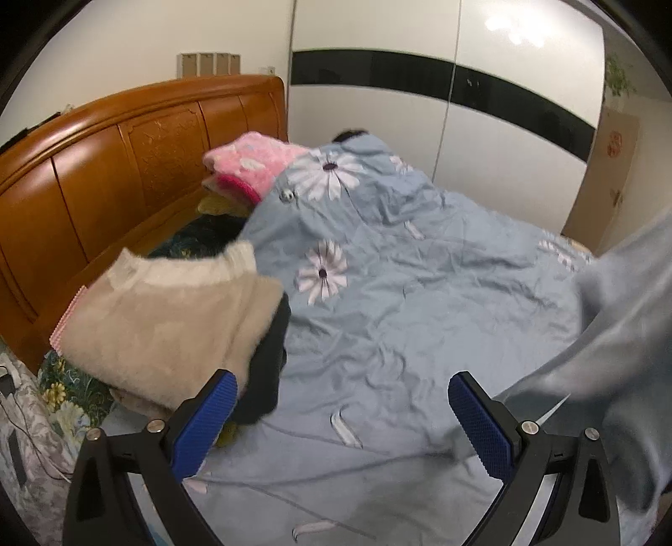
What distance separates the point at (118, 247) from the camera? Approximately 0.639 m.
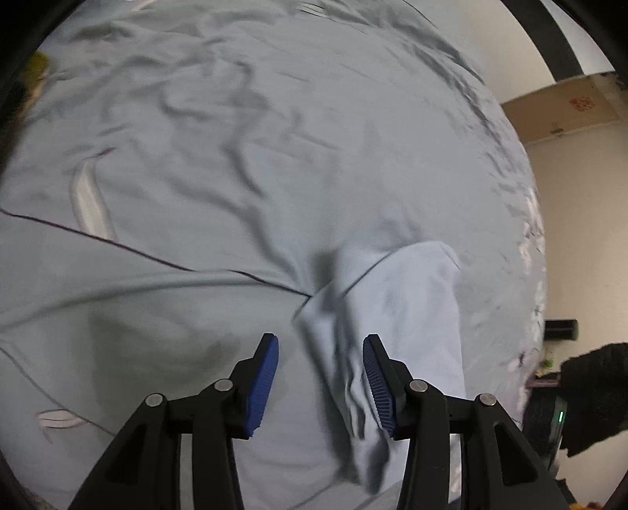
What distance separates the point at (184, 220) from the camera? Approximately 0.139 m.
